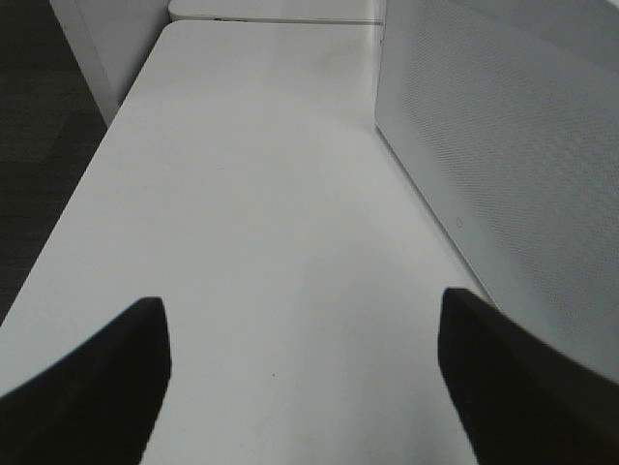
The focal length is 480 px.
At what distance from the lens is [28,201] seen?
62.50 inches

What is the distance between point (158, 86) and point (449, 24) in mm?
427

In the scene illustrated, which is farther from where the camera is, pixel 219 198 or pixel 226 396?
pixel 219 198

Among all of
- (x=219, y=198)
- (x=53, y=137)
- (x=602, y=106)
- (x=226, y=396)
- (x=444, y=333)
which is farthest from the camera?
(x=53, y=137)

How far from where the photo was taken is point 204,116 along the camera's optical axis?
0.61 m

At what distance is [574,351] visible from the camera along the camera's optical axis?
0.32 m

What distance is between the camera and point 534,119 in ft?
0.98

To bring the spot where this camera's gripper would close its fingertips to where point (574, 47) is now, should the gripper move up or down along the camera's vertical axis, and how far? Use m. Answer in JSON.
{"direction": "up", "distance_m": 0.117}

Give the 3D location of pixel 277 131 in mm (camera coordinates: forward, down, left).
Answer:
(585, -98, 38)

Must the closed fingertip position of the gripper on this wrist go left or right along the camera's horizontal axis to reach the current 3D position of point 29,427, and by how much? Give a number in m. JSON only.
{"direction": "left", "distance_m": 0.039}

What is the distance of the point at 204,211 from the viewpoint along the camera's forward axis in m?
0.50

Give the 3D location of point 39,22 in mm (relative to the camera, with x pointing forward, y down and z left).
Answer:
(2388, -934, 1331)

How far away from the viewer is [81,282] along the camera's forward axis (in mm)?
444

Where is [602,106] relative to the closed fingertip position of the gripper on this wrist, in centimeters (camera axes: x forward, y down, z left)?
(12.5, -8.5, -15.0)

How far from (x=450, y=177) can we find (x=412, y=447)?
0.22m

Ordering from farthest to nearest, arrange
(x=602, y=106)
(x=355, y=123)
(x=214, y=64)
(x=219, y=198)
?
(x=214, y=64)
(x=355, y=123)
(x=219, y=198)
(x=602, y=106)

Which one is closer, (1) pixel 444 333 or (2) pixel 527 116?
(1) pixel 444 333

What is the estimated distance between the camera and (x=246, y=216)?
49.3 cm

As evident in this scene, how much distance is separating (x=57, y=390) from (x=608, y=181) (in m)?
0.27

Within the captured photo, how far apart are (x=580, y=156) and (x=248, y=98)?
44.8cm

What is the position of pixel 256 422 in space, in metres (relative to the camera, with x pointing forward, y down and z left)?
(0.355, 0.156, 0.038)

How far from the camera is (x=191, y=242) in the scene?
471 millimetres

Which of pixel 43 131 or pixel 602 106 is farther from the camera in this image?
pixel 43 131

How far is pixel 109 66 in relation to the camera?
2.053 feet

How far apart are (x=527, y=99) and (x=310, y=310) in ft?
0.78

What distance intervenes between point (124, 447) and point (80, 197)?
478 mm

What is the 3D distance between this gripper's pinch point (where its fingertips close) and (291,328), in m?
0.29
